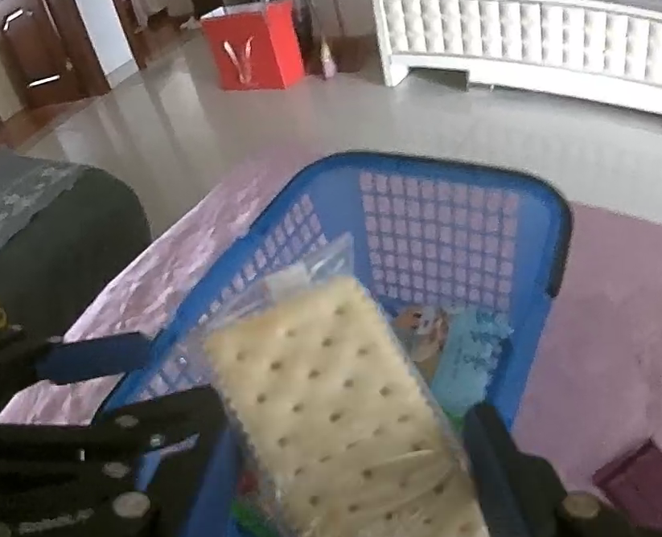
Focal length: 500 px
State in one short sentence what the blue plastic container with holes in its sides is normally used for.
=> It is normally used for holding, storing or carrying things.
The basket at (450,212) and the spot at (163,285): which is further from the camera?
=> spot at (163,285)
The basket at (450,212) and the point at (651,485): distance? (in cm)
=> 22.3
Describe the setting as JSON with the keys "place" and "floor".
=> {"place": "indoor room, likely in a home", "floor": "shiny and grey"}
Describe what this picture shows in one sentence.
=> A black gripper holds a clear-wrapped pack of crackers over a blue plastic basket on a pink cloth, with a shiny floor and a red bag in the background.
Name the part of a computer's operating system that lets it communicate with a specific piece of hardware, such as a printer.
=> A device driver
Is the point at (651,485) less than 40cm out from the lens?
=> Yep
